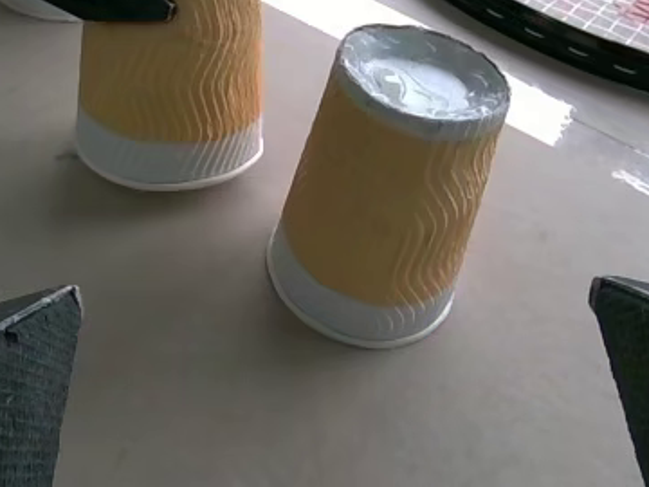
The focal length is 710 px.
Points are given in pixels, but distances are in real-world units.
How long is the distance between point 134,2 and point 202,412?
13.1 centimetres

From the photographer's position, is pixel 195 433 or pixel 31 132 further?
pixel 31 132

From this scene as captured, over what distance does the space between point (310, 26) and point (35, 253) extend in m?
0.22

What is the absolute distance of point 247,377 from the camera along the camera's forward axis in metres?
0.22

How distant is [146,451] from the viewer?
0.641 ft

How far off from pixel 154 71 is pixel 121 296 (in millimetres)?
79

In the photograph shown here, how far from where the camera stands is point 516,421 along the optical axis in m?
0.23

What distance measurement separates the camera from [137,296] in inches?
9.20

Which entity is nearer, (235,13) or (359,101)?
(359,101)

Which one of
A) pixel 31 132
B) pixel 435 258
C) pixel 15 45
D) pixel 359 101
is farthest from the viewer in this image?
pixel 15 45

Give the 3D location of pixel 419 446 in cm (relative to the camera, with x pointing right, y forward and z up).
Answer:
(2.8, 21.6, -6.1)

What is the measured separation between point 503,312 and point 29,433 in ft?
0.68

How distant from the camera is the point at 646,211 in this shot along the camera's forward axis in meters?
0.32

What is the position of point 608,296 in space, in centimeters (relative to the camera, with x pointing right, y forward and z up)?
(3.9, 10.0, -0.7)

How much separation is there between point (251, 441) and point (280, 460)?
0.01 meters

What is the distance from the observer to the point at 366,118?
0.20 metres

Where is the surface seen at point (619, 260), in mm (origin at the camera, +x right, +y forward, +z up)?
(119, 296, -7)

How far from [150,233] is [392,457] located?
0.12m

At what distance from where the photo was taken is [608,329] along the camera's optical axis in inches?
4.01

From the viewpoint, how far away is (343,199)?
21.9cm

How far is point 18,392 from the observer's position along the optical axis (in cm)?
7.9

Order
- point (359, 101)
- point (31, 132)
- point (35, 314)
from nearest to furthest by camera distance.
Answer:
point (35, 314), point (359, 101), point (31, 132)

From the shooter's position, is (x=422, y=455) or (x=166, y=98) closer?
(x=422, y=455)
